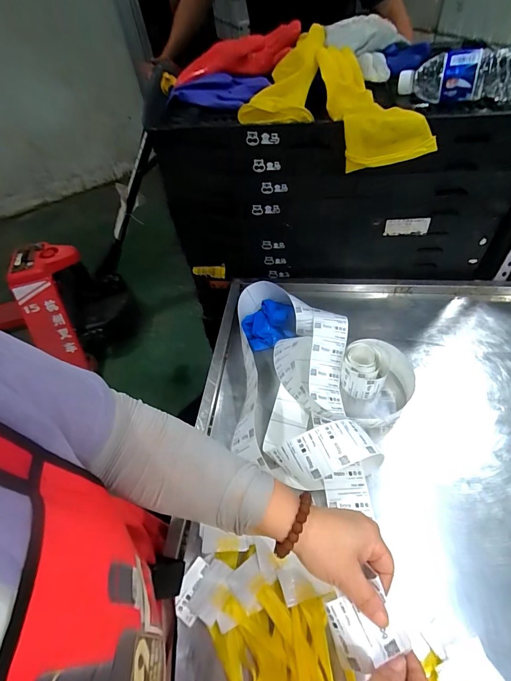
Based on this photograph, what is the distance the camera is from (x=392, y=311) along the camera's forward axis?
2.342ft

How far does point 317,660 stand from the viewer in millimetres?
394

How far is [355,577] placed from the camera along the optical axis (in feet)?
1.05

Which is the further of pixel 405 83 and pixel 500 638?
pixel 405 83

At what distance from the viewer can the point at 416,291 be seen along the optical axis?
73.0 centimetres

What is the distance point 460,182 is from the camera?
0.56 metres

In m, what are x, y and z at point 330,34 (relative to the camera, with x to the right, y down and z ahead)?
(0.129, -0.525, 0.608)

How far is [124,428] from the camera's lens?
1.120ft

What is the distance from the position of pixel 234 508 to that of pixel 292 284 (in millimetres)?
526

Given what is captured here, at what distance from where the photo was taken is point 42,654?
0.567 feet

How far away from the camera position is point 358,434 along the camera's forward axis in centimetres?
48.8

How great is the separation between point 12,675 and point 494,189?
75.3cm

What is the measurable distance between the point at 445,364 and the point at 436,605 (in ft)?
1.19

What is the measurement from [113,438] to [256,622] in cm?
28.4

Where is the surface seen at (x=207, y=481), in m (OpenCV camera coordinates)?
(-0.046, 0.134, 0.337)

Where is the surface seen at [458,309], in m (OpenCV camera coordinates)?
(0.402, -0.062, 0.704)

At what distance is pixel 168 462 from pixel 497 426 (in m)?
0.51

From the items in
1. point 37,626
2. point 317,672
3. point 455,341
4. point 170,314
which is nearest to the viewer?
point 37,626

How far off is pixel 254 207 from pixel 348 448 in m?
0.44

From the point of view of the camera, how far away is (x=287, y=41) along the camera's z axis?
616 mm

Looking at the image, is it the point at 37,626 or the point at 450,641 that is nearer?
the point at 37,626

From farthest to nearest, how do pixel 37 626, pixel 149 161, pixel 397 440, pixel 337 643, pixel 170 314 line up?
1. pixel 170 314
2. pixel 149 161
3. pixel 397 440
4. pixel 337 643
5. pixel 37 626
